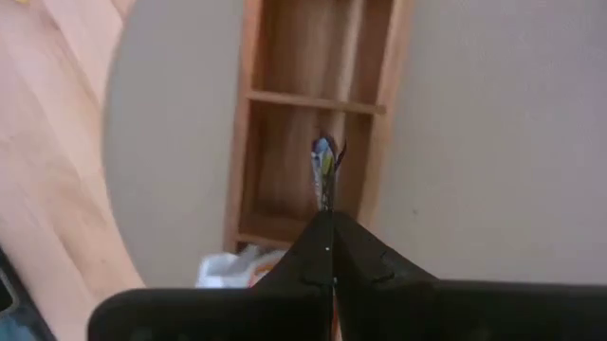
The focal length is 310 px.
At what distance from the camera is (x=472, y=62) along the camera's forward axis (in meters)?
0.180

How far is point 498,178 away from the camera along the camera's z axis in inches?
7.41

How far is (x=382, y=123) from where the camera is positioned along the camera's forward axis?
0.148 m

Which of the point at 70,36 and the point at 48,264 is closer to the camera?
the point at 70,36

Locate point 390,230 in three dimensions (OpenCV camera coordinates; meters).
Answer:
(0.059, 0.039, 0.204)

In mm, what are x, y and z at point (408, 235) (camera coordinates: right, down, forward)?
(71, 42, 202)

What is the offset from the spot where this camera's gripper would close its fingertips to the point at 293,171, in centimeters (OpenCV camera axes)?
(-1.5, -1.9, 9.2)

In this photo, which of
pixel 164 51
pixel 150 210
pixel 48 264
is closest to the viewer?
pixel 164 51

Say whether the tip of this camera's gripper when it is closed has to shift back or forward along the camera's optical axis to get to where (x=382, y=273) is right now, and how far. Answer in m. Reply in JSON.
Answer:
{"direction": "back", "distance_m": 0.046}

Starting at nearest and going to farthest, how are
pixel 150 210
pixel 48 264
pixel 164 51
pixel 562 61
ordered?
pixel 562 61 < pixel 164 51 < pixel 150 210 < pixel 48 264

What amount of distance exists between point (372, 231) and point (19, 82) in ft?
0.928

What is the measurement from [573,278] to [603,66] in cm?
12.7

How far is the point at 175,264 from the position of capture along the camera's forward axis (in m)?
0.233

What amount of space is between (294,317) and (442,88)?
186 millimetres

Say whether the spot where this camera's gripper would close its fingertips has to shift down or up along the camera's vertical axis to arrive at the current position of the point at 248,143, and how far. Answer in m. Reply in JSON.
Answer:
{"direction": "up", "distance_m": 0.034}

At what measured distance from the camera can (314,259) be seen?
69 millimetres

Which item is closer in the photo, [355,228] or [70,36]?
[355,228]

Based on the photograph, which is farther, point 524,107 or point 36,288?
point 36,288

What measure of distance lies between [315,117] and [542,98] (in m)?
0.134

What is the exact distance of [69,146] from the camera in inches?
9.18

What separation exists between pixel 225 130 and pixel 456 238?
0.554ft

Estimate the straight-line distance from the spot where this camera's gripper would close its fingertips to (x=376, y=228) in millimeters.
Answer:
106

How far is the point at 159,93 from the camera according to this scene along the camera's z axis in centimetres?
21.3

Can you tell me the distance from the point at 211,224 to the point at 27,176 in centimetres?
15.8

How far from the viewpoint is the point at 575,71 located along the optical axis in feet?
0.568

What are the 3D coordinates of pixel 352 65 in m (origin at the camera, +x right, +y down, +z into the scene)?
(0.031, -0.064, 0.183)

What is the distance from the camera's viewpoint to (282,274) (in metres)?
0.062
